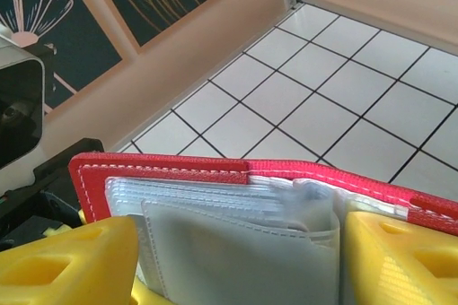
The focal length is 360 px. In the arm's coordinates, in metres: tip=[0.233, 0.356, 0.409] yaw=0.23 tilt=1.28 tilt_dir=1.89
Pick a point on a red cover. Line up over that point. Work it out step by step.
Red cover: pixel (430, 211)
Going straight down, the gripper lands at: (239, 233)
Gap right in the picture ~ 0.045 m
Gap up in the picture ~ -0.004 m
Picture right, in the arm's axes = (cos(yaw), sin(yaw)) = (cos(0.23), sin(0.23)) = (0.974, 0.228)
Picture up, in the arm's axes = (-sin(yaw), cos(yaw)) = (-0.228, 0.974)
Move = gap right * picture right + gap up * picture up = 0.045 * (0.974, 0.228) + (-0.004) * (-0.228, 0.974) = (0.045, 0.006) m
Goal = tip + move = (0.233, 0.356) + (0.045, 0.006) = (0.278, 0.362) m
Distance to move = sqrt(0.045**2 + 0.006**2) = 0.045 m
Lined up before moving (within 0.02 m)? 0.045 >= 0.02, so no
